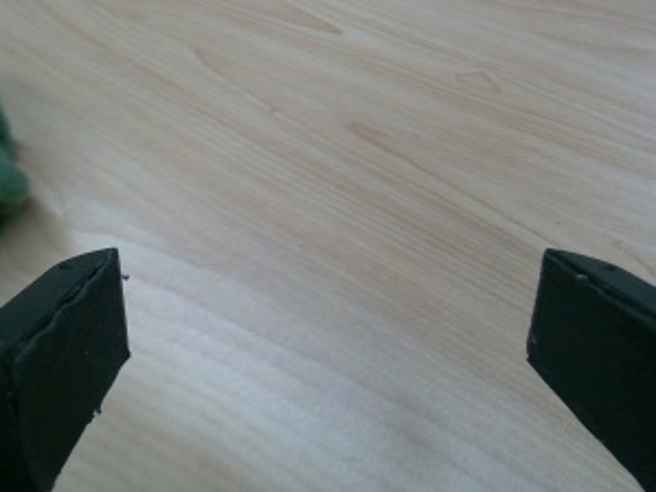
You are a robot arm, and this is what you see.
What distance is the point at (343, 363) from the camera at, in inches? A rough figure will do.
7 inches
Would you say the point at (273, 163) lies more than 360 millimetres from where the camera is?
no
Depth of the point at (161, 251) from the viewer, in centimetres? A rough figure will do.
18 centimetres
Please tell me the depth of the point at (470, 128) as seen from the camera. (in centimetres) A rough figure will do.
22 centimetres
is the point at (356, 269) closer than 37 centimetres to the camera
yes
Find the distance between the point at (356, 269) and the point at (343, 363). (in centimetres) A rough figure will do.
4 centimetres
